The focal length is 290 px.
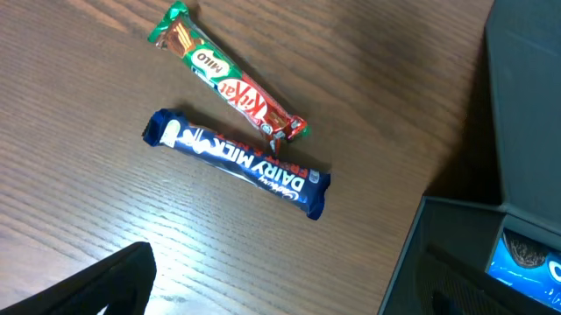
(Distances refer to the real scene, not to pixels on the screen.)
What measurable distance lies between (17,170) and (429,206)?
0.326m

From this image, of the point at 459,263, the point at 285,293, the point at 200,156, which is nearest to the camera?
the point at 459,263

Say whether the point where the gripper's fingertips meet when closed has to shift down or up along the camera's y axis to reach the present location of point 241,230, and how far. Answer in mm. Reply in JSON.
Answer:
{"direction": "down", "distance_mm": 25}

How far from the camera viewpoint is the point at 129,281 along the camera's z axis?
8.2cm

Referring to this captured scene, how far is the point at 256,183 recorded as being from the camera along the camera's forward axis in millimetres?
214

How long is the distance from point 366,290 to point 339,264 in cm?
3.3

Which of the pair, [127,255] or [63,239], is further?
[63,239]

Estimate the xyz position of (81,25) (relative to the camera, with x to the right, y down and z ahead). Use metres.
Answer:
(-0.160, -0.105, 0.223)

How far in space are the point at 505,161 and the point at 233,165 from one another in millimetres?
179

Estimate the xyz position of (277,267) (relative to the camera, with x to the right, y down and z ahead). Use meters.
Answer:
(-0.005, 0.089, 0.232)

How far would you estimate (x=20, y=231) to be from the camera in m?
0.215

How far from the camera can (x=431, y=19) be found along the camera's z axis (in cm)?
24.8

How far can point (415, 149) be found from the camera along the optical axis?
244mm

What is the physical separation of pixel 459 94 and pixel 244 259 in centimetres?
23.4

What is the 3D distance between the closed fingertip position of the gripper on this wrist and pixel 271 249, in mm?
143

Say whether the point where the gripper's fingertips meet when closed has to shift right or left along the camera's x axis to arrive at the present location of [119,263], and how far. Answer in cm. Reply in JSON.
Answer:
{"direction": "left", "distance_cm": 4.4}

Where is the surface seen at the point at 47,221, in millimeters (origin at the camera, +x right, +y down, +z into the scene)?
(-181, 49, 217)

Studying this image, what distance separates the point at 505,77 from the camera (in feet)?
0.726

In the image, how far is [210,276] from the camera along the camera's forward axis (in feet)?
0.744

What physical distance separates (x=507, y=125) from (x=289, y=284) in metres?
0.199

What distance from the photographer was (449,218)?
207mm

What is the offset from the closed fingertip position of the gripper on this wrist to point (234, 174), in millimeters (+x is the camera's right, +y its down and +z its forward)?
(-36, -21, 124)

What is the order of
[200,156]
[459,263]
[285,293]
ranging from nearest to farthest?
[459,263]
[200,156]
[285,293]

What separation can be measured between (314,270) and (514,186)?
0.151 meters

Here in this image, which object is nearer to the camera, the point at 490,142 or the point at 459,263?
the point at 459,263

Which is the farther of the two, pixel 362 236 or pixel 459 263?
pixel 362 236

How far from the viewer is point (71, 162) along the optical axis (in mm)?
220
